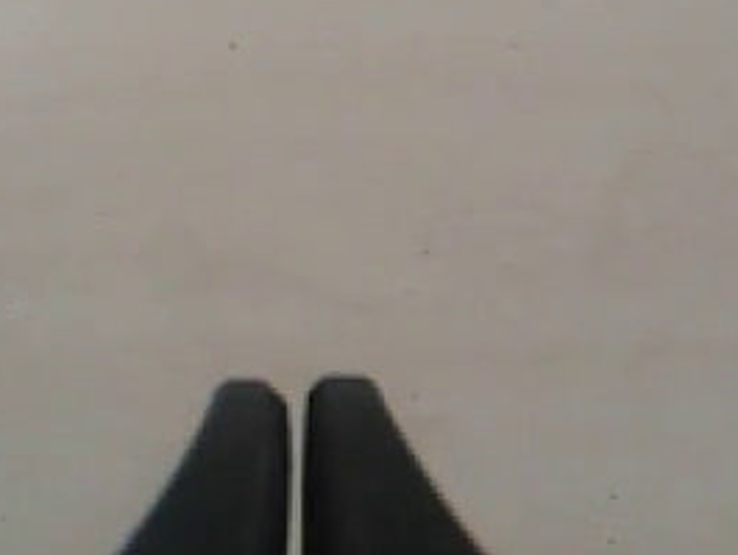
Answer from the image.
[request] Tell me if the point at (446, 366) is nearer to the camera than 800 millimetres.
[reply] Yes.
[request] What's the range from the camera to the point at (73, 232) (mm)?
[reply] Around 414 millimetres.
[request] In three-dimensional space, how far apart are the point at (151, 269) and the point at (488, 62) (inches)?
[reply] Around 5.9 inches.
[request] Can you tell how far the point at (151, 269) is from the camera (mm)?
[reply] Around 401 millimetres.
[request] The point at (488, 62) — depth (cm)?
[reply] Around 48.0 centimetres.
